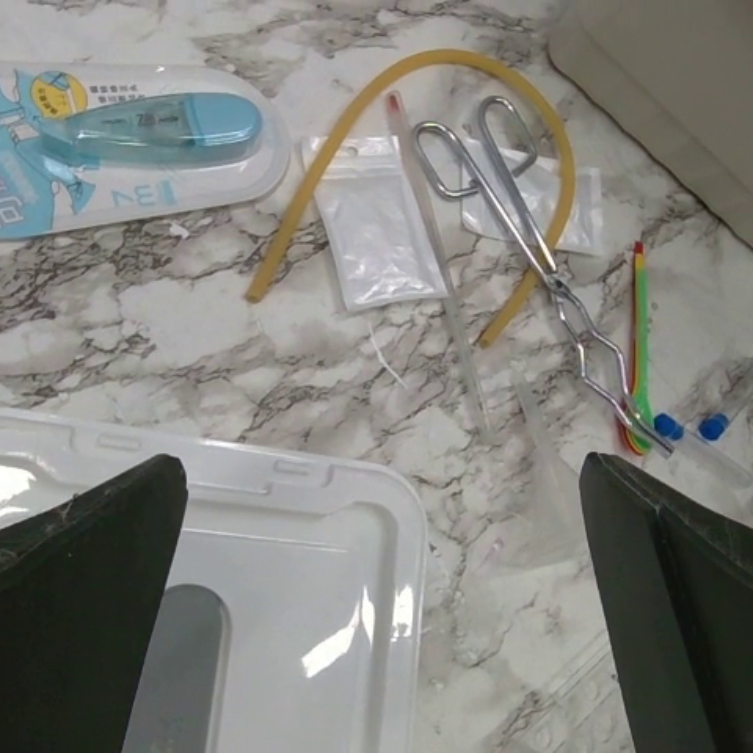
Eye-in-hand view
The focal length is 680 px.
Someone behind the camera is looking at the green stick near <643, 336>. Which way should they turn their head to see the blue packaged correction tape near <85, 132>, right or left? left
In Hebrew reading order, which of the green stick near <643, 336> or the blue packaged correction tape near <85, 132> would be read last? the blue packaged correction tape
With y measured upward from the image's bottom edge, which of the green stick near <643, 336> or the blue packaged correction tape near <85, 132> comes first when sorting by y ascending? the green stick
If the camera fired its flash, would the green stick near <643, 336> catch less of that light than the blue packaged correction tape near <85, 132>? yes
